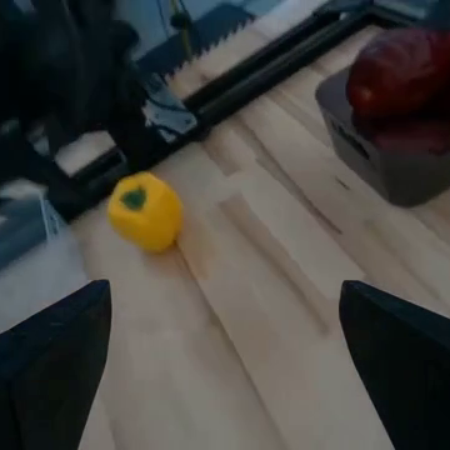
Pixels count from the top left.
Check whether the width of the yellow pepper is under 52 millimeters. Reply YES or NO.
NO
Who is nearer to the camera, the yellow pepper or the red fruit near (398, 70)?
The red fruit is closer to the camera.
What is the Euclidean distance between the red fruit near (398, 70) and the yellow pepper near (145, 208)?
Straight line: 261 millimeters.
